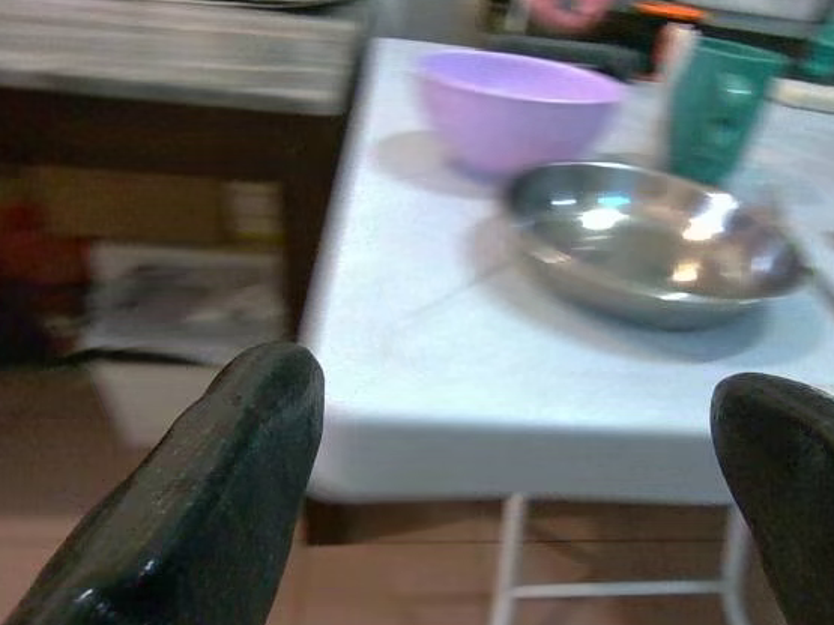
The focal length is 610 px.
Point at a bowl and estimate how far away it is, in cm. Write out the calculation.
Position in the image: (507, 113)
Edges: (427, 113), (612, 113)
Size in pixels = 612 - 427 = 185 px
Real size ≈ 11.6 cm
Depth = focal length · real size / size in pixels = 610 · 11.6 / 185 = 38.2 cm
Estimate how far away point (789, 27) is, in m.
0.859
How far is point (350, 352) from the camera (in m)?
0.242
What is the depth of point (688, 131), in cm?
42.2
